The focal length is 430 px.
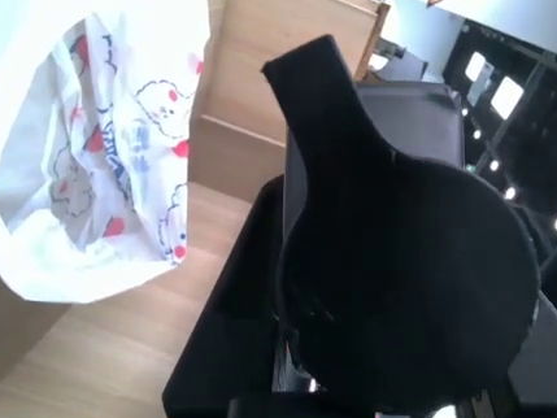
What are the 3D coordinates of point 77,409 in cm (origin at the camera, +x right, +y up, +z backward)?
(-20.2, -20.3, -44.8)

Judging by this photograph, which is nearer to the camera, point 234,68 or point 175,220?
point 175,220

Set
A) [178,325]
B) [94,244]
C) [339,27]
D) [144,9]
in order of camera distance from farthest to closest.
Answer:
[339,27]
[178,325]
[94,244]
[144,9]

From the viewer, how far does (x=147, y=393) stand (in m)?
0.484

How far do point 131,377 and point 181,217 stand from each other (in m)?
0.189

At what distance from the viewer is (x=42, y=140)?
15.18 inches

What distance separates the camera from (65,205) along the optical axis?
17.12 inches

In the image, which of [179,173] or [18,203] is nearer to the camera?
[18,203]

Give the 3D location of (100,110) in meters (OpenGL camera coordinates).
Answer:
(-0.170, 0.095, -0.428)

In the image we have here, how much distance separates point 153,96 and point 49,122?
91 millimetres

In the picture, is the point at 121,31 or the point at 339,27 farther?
the point at 339,27

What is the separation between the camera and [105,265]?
40.3cm

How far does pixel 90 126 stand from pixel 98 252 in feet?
0.405

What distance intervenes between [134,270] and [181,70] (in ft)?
0.635

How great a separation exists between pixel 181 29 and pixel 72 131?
15.1 centimetres

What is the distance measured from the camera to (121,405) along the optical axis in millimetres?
464

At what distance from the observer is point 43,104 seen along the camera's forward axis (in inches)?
14.67

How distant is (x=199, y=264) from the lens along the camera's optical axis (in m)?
0.671

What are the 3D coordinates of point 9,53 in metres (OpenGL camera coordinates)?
(-0.145, 0.084, -0.245)

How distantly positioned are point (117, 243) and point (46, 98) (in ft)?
0.520

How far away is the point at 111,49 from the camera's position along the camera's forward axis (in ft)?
1.258

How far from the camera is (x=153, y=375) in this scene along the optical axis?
503mm

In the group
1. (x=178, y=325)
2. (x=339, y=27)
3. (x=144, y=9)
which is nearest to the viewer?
(x=144, y=9)
